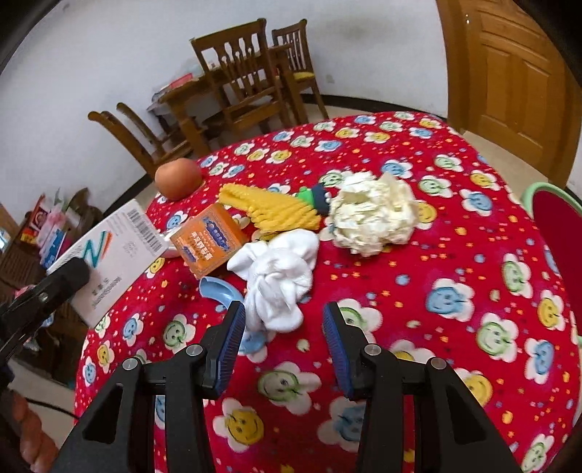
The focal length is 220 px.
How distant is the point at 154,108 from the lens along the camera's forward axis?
151.0 centimetres

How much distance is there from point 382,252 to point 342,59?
2.021 meters

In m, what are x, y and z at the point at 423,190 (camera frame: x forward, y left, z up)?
(0.189, -0.137, 0.059)

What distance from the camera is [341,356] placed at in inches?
2.99

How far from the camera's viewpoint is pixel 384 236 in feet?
0.464

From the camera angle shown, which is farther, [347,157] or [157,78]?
[157,78]

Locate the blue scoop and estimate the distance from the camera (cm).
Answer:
(220, 289), 17.1 cm

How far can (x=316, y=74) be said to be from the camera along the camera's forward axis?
1.671 metres

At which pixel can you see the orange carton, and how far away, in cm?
[211,240], 17.0 cm

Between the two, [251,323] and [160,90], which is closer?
[251,323]

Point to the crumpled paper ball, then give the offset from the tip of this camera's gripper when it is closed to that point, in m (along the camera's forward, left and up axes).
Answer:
[375,215], offset (0.012, -0.058, 0.059)

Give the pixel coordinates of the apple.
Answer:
(178,178)

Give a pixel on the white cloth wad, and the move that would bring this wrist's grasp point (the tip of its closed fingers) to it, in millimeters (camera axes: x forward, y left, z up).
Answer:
[278, 280], offset (10, 6, 17)

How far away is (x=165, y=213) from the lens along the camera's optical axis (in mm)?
315

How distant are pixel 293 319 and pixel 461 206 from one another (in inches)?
7.22

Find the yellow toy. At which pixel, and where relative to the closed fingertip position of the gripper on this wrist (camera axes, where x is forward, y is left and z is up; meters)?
(273, 211), offset (0.041, 0.011, 0.065)

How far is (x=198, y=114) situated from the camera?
64.94 inches

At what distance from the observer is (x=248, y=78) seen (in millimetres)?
909

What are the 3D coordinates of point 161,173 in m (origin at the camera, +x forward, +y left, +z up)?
(0.300, 0.195, 0.119)

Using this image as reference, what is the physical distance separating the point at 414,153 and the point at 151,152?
2141mm

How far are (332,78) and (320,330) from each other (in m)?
2.216

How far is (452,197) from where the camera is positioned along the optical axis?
0.172m

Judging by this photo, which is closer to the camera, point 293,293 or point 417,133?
point 293,293
